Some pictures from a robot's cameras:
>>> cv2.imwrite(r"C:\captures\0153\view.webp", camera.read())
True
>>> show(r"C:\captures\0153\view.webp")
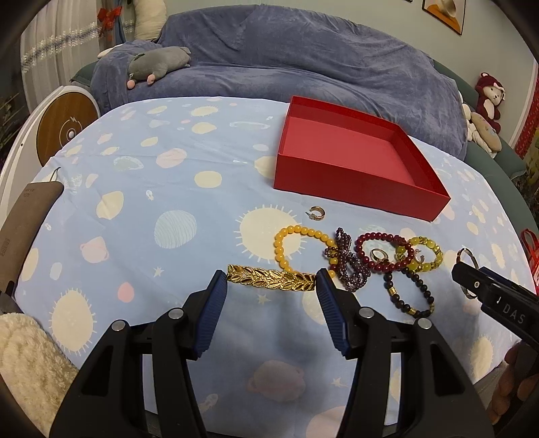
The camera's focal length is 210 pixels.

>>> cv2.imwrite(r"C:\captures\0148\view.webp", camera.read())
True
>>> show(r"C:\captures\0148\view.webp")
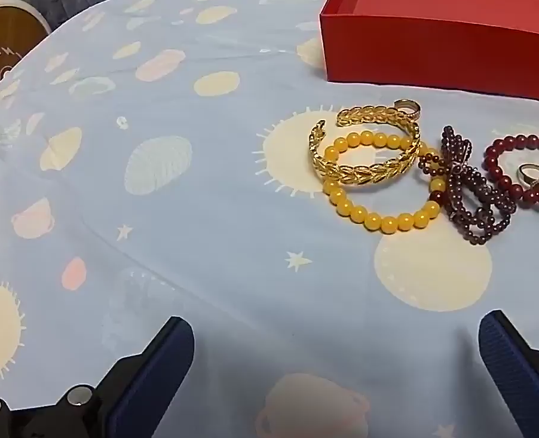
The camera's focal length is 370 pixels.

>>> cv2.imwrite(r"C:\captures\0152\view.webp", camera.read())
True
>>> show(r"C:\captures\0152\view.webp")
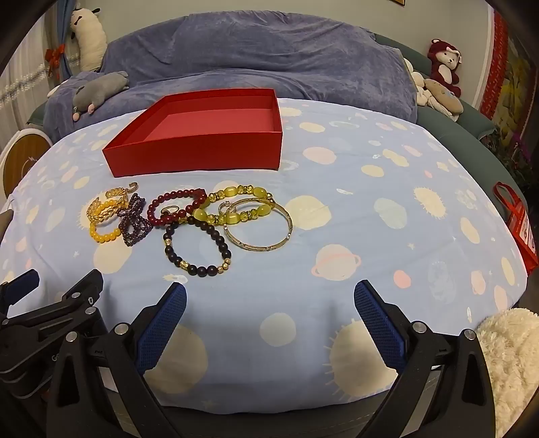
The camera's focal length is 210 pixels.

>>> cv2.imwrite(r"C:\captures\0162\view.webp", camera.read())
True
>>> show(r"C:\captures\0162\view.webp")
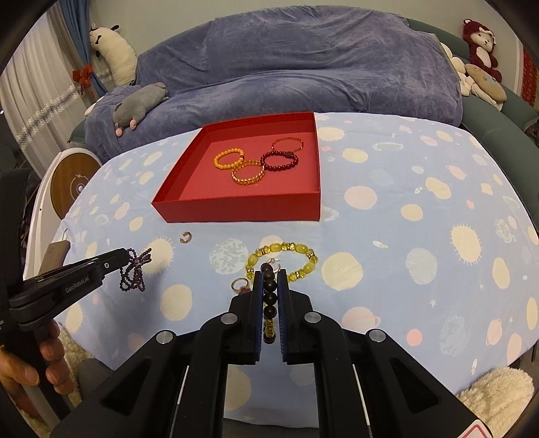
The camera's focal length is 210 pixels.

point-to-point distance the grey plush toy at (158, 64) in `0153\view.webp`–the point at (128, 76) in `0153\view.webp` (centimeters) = 19.3
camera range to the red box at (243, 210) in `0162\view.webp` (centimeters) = 26.3
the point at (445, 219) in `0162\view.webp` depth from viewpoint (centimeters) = 22.3
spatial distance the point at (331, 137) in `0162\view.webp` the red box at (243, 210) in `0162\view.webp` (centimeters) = 25.2
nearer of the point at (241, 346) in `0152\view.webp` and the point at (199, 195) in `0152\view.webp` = point at (241, 346) in `0152\view.webp`
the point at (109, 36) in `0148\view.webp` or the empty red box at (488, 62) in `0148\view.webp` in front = empty red box at (488, 62) in `0148\view.webp`
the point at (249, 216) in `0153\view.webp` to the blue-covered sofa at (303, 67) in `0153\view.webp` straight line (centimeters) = 119.1
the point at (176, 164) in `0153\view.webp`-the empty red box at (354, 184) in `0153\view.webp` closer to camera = empty red box at (354, 184) in `0153\view.webp`
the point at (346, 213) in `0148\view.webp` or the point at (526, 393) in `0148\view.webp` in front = point at (526, 393) in `0148\view.webp`
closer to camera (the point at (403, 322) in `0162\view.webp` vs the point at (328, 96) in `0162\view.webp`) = point at (403, 322) in `0162\view.webp`
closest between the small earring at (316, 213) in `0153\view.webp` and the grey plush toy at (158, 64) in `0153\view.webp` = small earring
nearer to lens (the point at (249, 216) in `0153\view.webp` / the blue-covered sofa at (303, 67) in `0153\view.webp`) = point at (249, 216) in `0153\view.webp`
